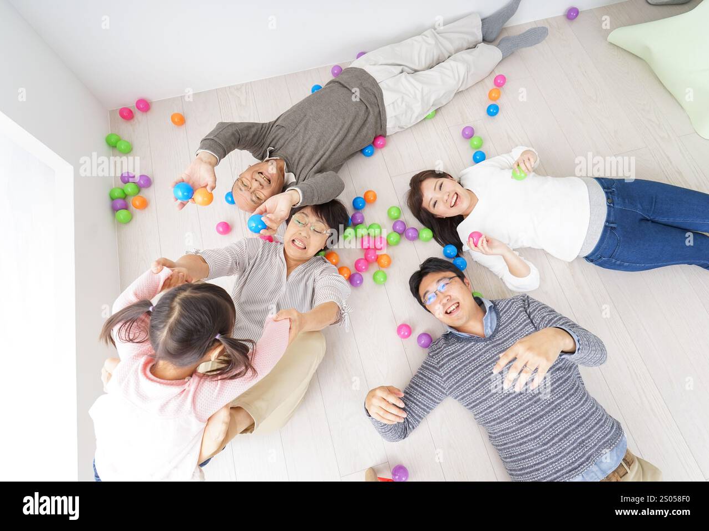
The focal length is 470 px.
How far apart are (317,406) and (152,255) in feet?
3.03

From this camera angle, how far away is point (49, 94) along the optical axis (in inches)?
68.5

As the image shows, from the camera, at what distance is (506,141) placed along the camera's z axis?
6.60 ft

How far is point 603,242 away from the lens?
5.38 feet

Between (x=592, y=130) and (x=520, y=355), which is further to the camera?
(x=592, y=130)

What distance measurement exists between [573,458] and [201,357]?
3.48 ft

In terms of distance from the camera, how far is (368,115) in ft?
6.38

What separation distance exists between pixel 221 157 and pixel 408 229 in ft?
2.46

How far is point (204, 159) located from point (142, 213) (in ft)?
1.77

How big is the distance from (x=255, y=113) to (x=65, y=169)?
81 centimetres

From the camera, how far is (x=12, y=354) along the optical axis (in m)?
1.40

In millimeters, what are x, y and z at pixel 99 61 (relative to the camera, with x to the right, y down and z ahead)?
(-1036, -831, 1936)

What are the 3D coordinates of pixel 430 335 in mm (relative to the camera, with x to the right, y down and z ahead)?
(278, 254, 1730)

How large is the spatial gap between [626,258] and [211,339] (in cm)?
140

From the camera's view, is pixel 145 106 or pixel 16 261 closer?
pixel 16 261

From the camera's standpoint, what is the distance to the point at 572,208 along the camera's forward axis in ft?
5.44

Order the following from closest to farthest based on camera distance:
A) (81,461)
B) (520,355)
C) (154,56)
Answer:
(520,355) < (81,461) < (154,56)

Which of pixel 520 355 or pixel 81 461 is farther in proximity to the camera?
pixel 81 461

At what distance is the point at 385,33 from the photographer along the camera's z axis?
6.89 ft

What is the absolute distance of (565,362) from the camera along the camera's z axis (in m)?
1.42

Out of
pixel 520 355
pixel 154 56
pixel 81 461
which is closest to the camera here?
pixel 520 355

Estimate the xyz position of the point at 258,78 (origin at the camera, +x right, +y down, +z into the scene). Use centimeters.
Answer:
(-45, -87, 221)

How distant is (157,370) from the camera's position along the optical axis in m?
1.16
